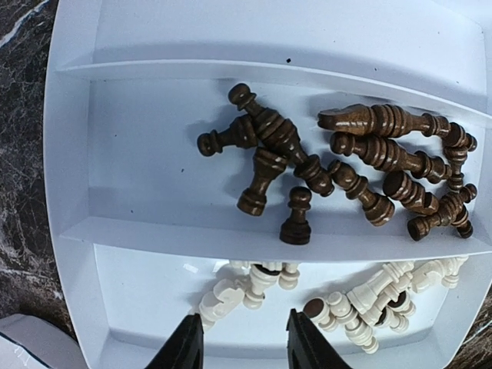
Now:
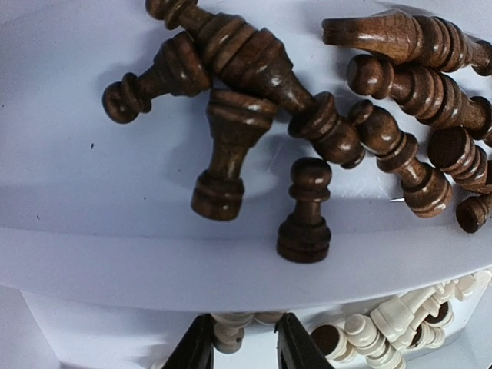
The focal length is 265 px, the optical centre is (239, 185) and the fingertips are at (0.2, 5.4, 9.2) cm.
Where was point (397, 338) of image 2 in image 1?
[365, 312]
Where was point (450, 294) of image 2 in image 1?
[406, 286]
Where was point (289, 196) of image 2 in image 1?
[288, 206]
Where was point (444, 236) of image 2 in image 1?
[395, 241]
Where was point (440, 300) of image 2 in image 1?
[398, 289]
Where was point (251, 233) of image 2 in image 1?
[266, 227]
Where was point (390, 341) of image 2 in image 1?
[360, 315]
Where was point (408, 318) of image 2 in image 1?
[372, 297]
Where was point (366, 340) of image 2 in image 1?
[342, 311]
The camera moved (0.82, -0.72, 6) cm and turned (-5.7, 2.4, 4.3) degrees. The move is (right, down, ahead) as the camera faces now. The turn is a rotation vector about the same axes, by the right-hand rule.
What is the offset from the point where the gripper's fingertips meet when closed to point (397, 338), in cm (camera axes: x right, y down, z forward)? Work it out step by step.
In image 1: (365, 312)
Lens distortion: too large to triangulate
Depth ≈ 8.7 cm
Right of the camera ≈ 6.9 cm
Down from the camera ≈ 6.7 cm
Offset = (right, down, depth) − fingertips = (6.9, 6.7, 8.7) − (0.2, 5.4, 9.2) = (6.7, 1.3, -0.5) cm
Would the fingertips close on that exact spot? no
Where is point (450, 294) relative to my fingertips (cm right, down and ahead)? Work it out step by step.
In image 1: (406, 286)
Lens distortion: too large to triangulate
Depth ≈ 8.5 cm
Right of the camera ≈ 9.5 cm
Down from the camera ≈ 4.9 cm
Offset = (right, down, depth) − fingertips = (9.5, 4.9, 8.5) − (0.2, 5.4, 9.2) = (9.3, -0.5, -0.7) cm
Would the fingertips close on that exact spot? no
